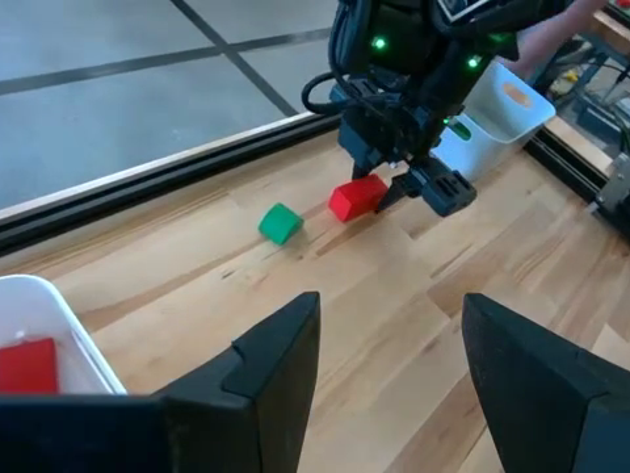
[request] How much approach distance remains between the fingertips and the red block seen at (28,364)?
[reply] 137 millimetres
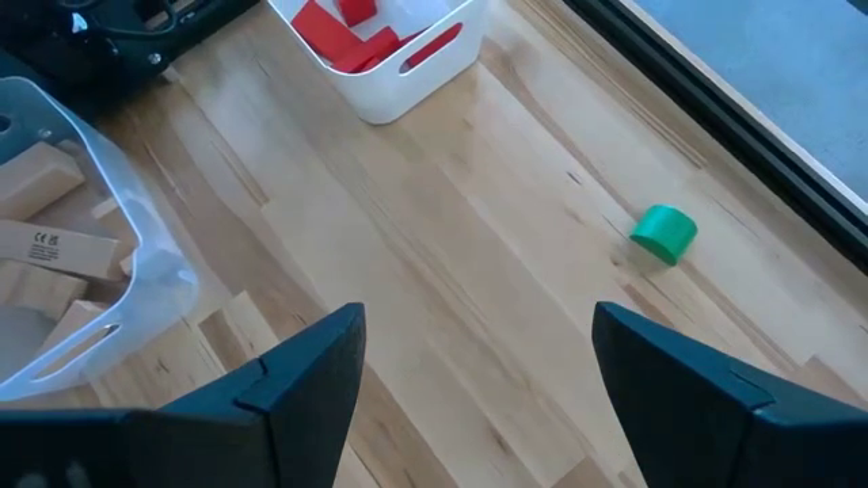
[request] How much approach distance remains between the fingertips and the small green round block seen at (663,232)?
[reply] 202 millimetres
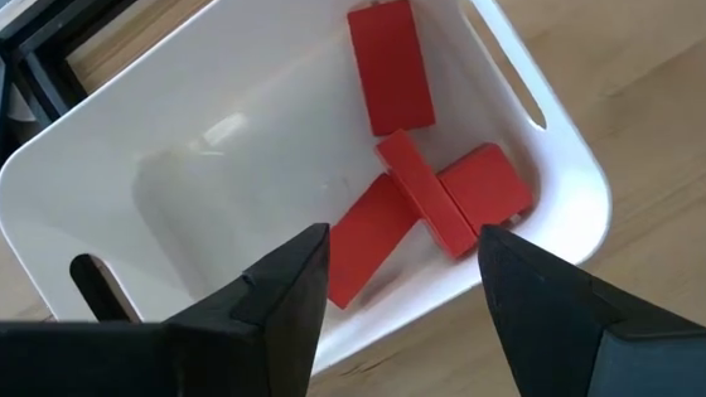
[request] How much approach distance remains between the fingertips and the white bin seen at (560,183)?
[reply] 55 millimetres
